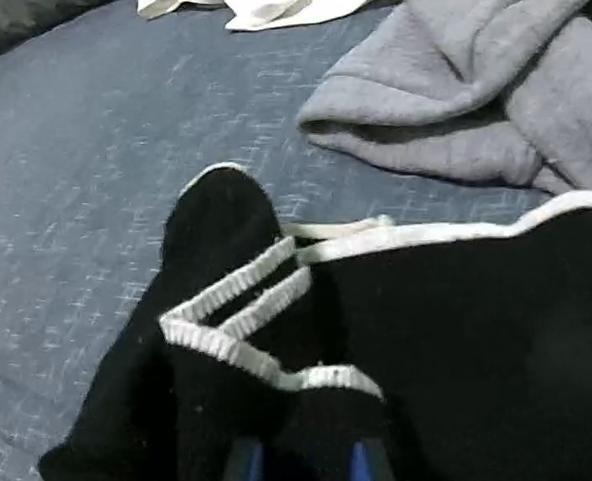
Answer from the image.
Input: Of the spot at (336, 422) and the spot at (404, 104), is the latter farther from the camera?
Output: yep
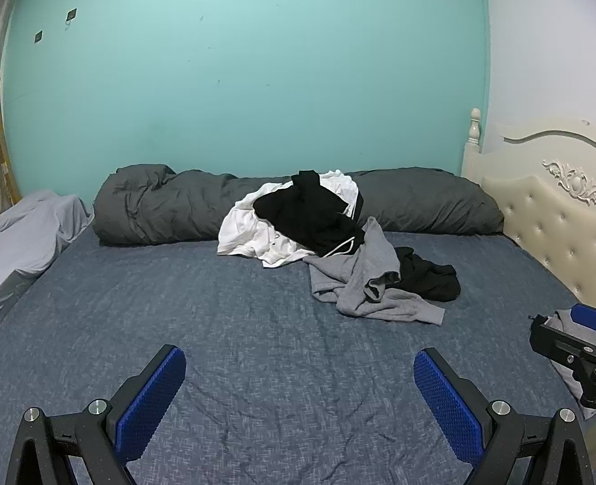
Input: Of the spot at (248, 395) and the spot at (221, 281), is the latter farther from the camera?
Output: yep
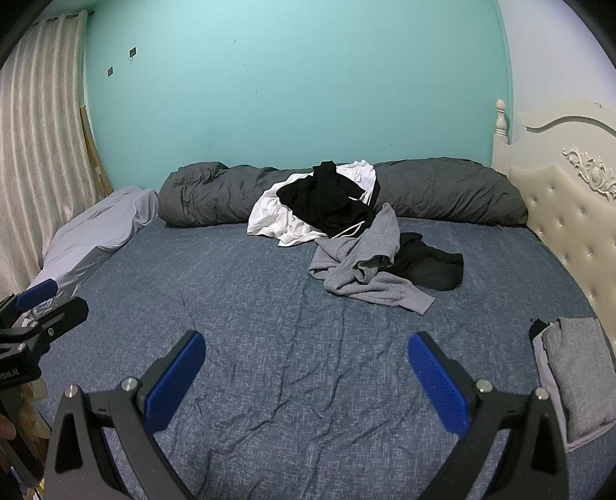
Input: Of the spot at (406, 321) and the spot at (137, 184), is the latter farther from the camera?
Output: yep
